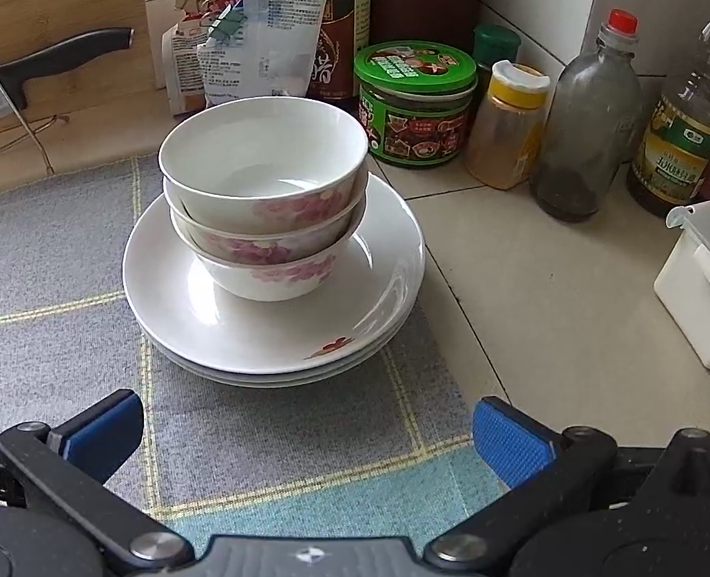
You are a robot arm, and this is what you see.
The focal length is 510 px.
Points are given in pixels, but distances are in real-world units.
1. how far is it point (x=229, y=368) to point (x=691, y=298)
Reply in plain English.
It comes to 0.317 m.
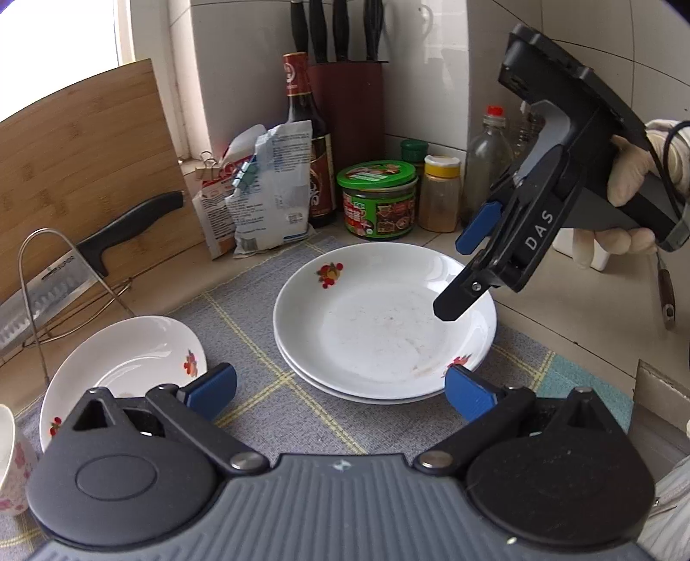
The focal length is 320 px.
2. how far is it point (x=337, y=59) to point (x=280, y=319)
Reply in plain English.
It comes to 0.425 m.
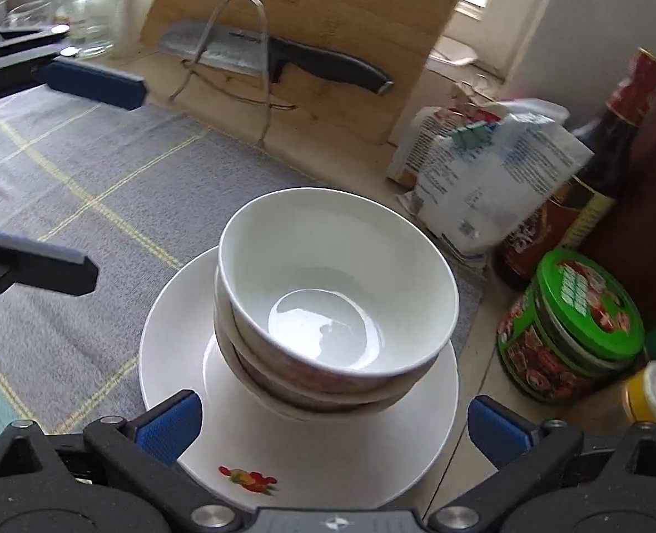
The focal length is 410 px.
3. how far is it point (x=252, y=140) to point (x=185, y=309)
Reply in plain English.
It comes to 0.245 m.
